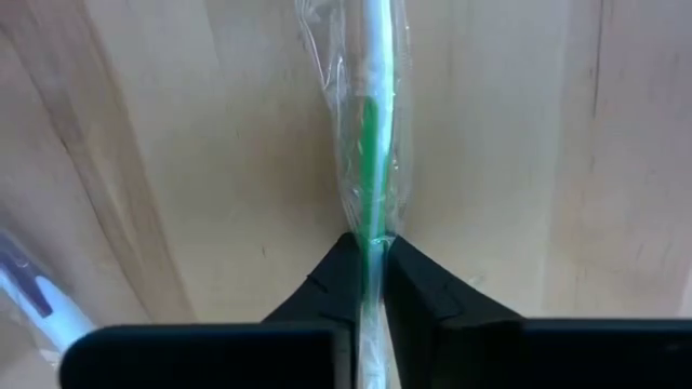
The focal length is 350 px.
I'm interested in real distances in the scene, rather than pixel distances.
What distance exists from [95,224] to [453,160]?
0.365ft

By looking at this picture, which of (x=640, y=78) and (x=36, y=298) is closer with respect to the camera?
(x=640, y=78)

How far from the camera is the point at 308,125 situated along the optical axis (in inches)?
3.81

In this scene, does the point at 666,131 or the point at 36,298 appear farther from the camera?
the point at 36,298

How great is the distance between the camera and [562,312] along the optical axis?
4.63 inches

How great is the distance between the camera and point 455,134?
9.7 cm

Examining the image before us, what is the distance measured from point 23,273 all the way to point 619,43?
0.18m

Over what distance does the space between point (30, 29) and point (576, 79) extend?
142 mm

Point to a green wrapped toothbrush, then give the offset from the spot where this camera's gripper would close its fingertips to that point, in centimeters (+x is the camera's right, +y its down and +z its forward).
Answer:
(369, 129), offset (-0.4, -3.5, -1.7)

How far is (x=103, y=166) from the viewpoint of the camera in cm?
10.3

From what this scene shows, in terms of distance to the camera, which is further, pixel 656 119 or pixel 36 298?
pixel 36 298

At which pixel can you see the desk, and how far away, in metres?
(194, 162), 0.102 metres

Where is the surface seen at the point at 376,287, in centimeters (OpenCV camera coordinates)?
(0.9, 2.7, 10.1)

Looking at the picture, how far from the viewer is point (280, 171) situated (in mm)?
102

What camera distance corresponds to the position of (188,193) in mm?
105

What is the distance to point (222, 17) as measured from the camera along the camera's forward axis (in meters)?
0.09

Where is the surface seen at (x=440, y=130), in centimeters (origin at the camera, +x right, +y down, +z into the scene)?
(2.6, -1.7, 9.7)

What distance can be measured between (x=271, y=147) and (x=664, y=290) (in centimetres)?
13.3

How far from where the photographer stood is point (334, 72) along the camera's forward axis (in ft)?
0.30
